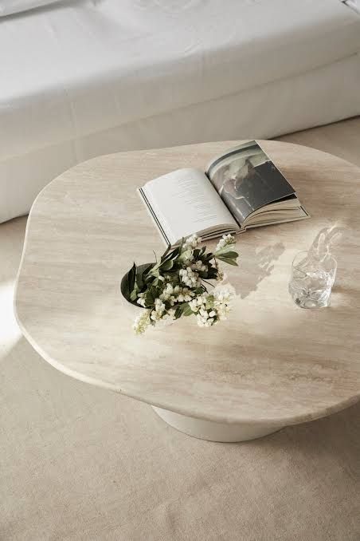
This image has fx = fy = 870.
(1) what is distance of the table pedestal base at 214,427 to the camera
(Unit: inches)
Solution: About 95.9 in
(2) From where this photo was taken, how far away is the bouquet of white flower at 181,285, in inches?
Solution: About 79.1 in
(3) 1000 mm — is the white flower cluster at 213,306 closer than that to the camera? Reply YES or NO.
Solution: NO
